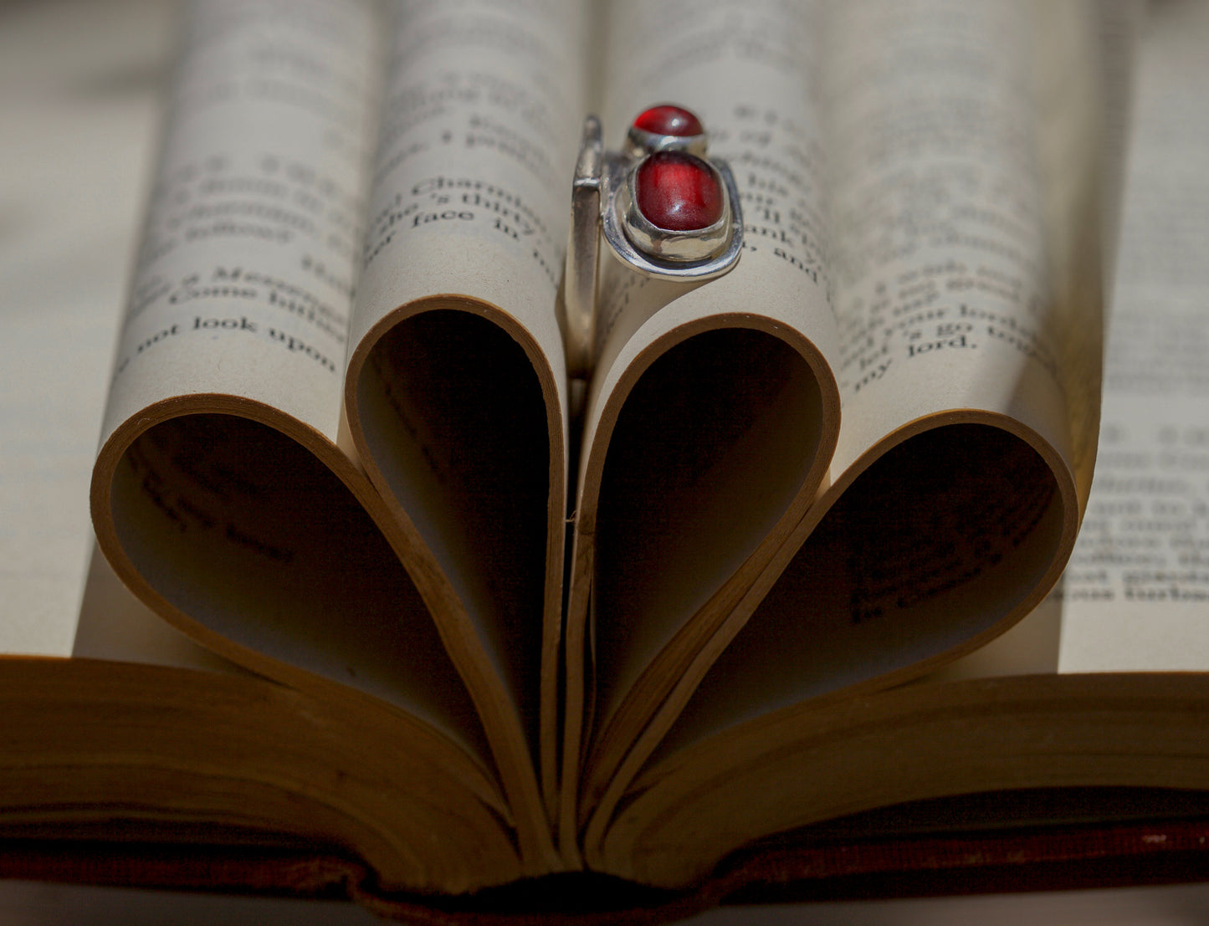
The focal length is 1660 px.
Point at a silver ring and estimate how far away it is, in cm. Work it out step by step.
Location: (646, 215)
Edge pixels: (568, 372), (699, 121)
Apparent size = sqrt((699 - 568)^2 + (372 - 121)^2) = 283 px
Actual size: about 2.5 cm
Distance from the camera = focal length * actual size / apparent size = 1660 * 2.5 / 283 = 14.7 cm
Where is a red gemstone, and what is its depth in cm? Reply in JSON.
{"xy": [678, 191], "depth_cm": 14.3}
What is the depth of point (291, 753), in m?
0.160
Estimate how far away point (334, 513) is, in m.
0.164
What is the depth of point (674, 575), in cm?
15.3
